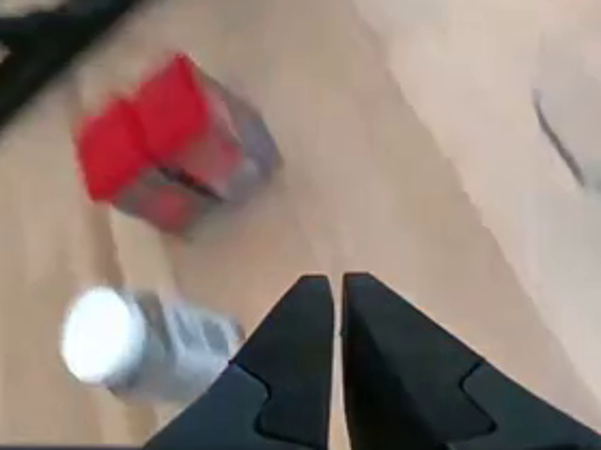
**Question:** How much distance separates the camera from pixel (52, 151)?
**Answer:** 59.6 cm

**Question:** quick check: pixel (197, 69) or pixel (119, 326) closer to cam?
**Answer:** Pixel (119, 326)

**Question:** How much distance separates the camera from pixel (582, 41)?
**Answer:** 36.6 cm

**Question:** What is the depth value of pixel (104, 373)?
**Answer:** 33.0 cm

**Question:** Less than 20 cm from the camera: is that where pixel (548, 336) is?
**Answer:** No

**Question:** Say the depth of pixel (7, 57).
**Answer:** 66.3 cm

